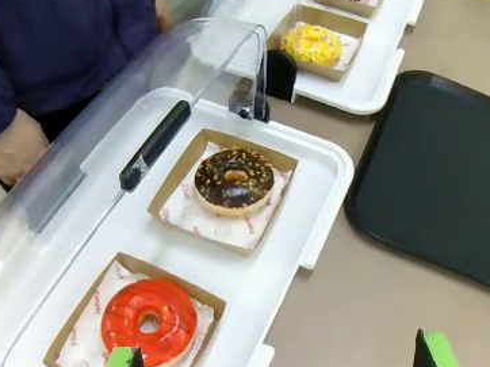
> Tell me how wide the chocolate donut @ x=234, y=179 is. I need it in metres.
0.092 metres
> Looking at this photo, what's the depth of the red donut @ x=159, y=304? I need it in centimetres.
47.5 centimetres
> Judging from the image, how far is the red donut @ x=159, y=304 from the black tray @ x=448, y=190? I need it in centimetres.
39.9 centimetres
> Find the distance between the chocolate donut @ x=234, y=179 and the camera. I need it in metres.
0.575 metres
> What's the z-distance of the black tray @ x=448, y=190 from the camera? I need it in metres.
0.612 metres
